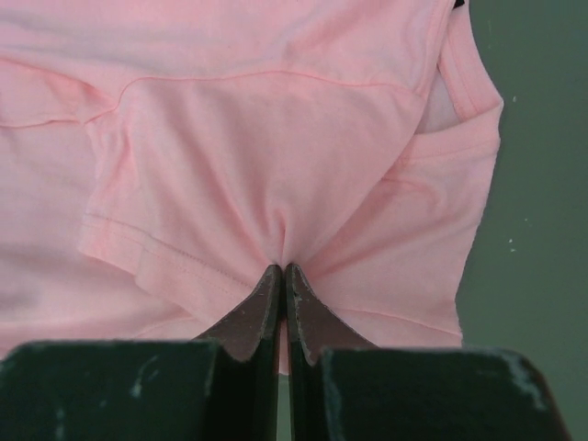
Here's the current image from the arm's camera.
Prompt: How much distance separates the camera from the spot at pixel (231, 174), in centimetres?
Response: 18.6 centimetres

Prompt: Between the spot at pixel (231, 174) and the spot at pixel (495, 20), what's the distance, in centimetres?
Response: 18.4 centimetres

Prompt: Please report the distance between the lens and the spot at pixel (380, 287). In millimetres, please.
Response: 191 millimetres

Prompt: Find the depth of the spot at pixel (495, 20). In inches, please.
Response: 8.4 inches

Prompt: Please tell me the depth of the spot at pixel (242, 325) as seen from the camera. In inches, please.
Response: 3.3 inches

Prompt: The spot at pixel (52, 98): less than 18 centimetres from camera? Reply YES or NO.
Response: NO

